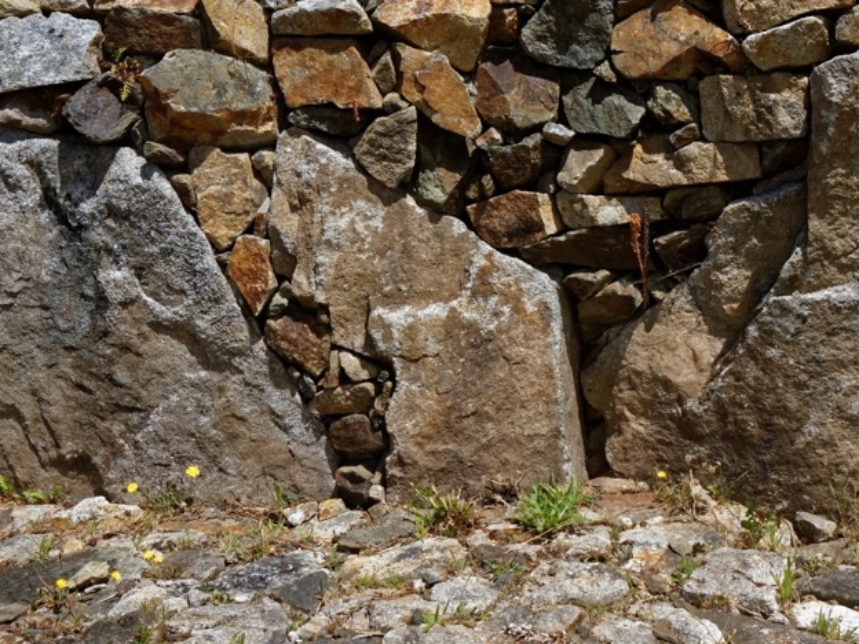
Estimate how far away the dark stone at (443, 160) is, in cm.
395.1
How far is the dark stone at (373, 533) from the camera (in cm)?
377.0
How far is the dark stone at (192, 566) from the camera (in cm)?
360.4
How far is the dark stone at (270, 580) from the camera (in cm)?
349.2
